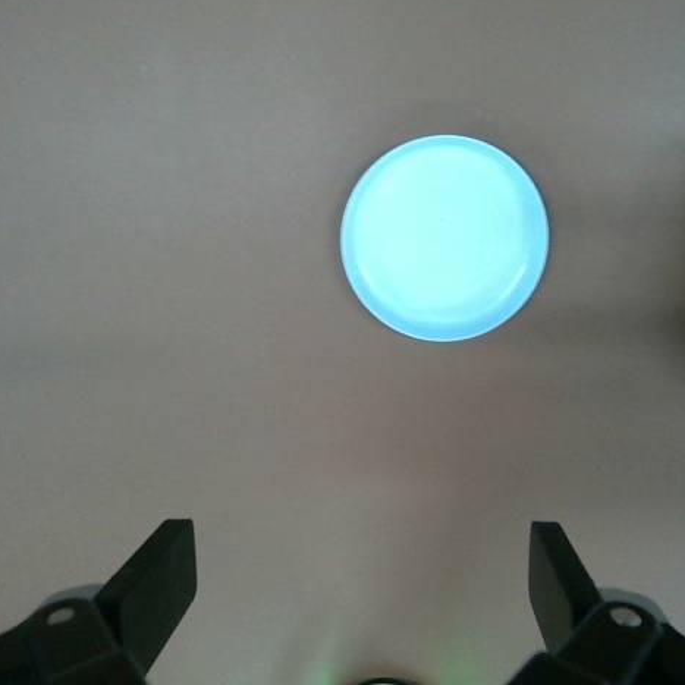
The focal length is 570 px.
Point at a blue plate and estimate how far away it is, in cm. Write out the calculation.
Position in the image: (443, 226)
Opposite edges: (353, 284), (538, 191)
Size in pixels = sqrt((538 - 353)^2 + (284 - 191)^2) = 207 px
True size ≈ 18.6 cm
Distance = focal length * true size / size in pixels = 570 * 18.6 / 207 = 51.2 cm
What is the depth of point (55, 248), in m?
0.550
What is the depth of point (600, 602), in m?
0.115
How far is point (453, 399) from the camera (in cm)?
57.9
